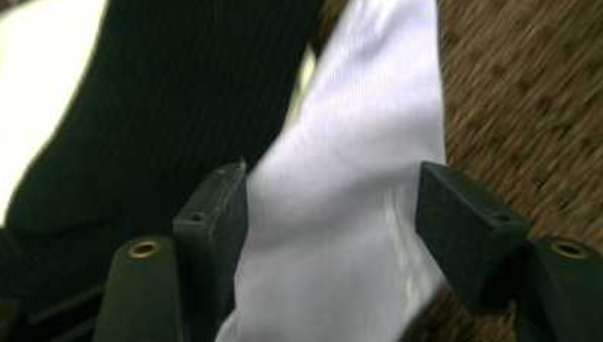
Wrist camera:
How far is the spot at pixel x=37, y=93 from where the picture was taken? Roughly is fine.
113 mm
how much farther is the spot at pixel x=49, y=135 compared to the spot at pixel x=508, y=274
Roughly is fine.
43 mm
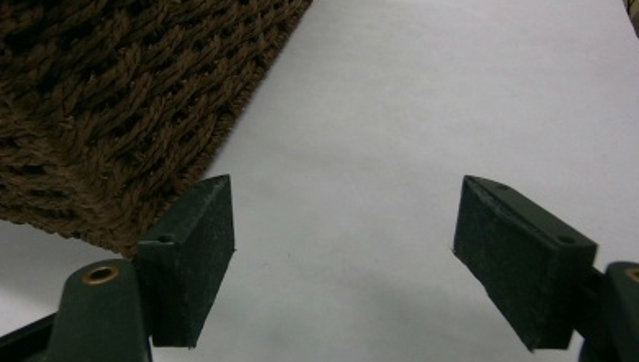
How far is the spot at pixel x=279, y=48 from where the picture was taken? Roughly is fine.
218 mm
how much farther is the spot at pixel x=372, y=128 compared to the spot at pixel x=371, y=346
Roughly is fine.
64 mm
